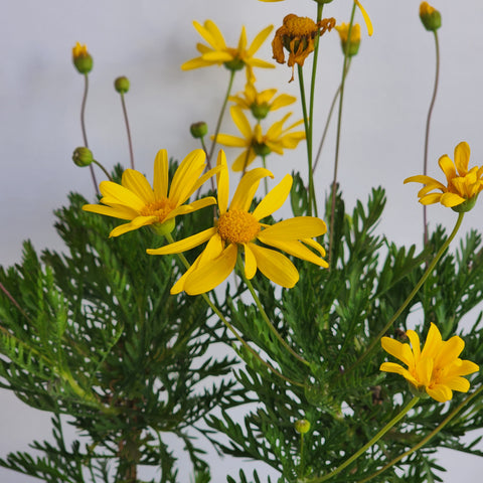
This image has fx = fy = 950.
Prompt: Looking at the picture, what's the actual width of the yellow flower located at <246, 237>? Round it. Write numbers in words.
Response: Five centimetres

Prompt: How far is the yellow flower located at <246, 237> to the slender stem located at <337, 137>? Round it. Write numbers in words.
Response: Nine centimetres

